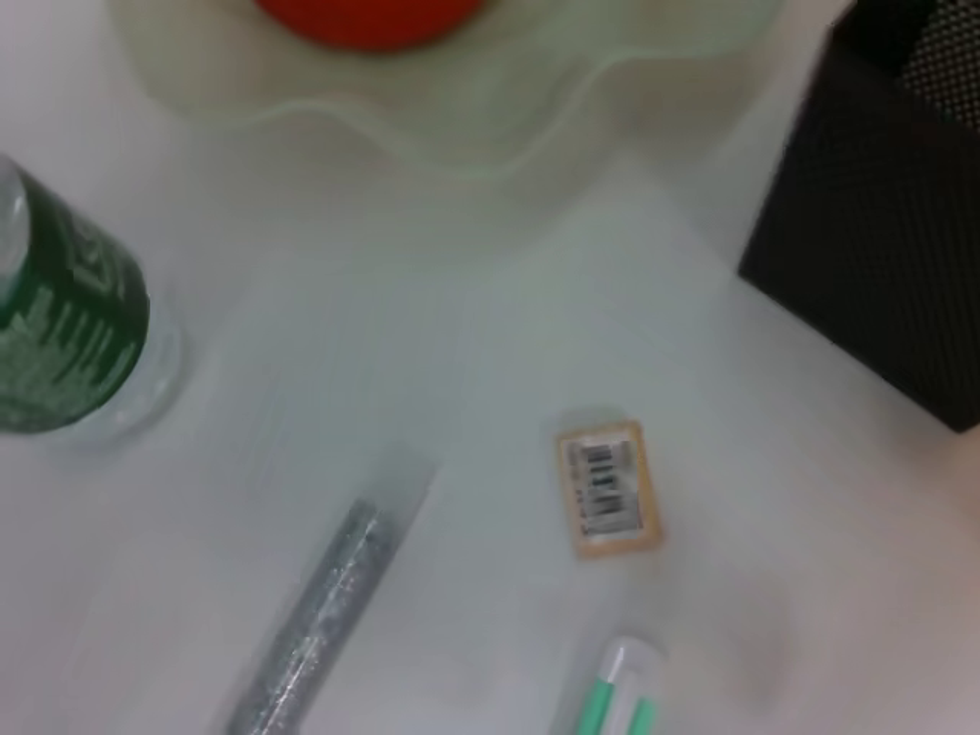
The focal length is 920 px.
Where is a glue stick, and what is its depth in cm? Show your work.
Position in the image: (314, 614)
Endpoints: (303, 584), (360, 615)
Size in the image = √((360 − 303)² + (615 − 584)²) = 65 px
Physical size ≈ 1.7 cm
Depth = focal length × physical size / size in the image = 920 × 1.7 / 65 = 24.1 cm
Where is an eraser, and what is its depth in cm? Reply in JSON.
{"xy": [610, 487], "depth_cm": 23.1}
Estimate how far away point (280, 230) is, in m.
0.269
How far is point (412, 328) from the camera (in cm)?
25.8
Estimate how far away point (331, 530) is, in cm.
24.6
